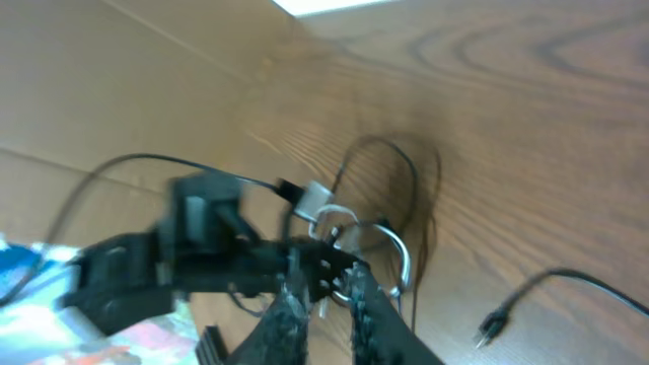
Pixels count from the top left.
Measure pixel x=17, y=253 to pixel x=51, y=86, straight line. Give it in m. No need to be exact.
0.42
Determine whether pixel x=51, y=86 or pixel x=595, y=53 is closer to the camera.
pixel x=595, y=53
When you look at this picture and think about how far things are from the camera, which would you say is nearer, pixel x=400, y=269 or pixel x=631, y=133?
pixel x=631, y=133
